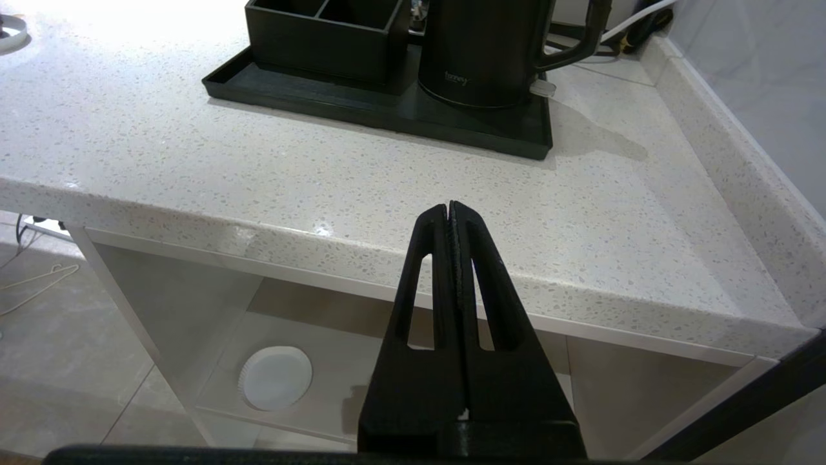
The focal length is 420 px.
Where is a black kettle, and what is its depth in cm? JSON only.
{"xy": [486, 57], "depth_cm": 41.7}
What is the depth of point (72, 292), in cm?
124.4
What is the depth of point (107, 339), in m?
1.151
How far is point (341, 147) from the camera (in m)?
0.376
